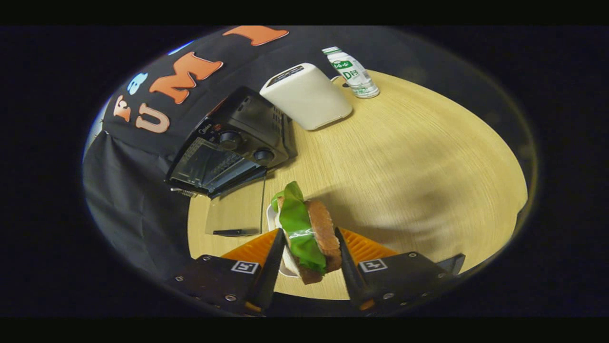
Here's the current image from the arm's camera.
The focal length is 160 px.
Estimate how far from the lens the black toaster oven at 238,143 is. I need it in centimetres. 22.0 centimetres
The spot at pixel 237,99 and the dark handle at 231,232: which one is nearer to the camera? The spot at pixel 237,99
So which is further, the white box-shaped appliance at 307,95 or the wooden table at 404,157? The white box-shaped appliance
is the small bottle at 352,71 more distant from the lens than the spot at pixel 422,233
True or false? True
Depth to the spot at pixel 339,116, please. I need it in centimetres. 28.4 centimetres
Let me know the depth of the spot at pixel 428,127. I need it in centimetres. 18.1 centimetres
